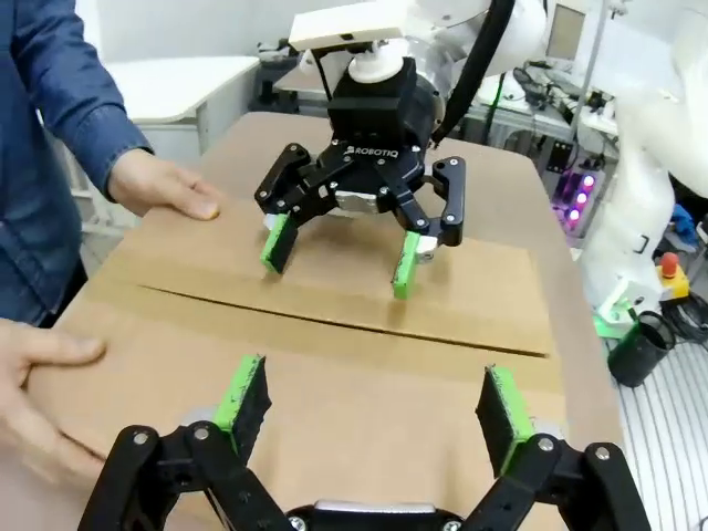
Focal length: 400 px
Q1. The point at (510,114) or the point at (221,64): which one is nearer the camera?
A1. point at (221,64)

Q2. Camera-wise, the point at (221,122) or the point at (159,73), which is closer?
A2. point at (159,73)

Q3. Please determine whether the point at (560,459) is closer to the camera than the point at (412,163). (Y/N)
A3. Y

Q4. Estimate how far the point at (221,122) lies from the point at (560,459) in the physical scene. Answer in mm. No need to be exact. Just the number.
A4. 2638

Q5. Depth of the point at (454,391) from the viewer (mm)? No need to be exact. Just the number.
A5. 222

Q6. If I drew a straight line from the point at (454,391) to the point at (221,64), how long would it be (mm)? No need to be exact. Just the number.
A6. 1251

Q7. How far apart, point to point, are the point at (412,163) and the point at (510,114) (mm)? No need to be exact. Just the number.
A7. 1363

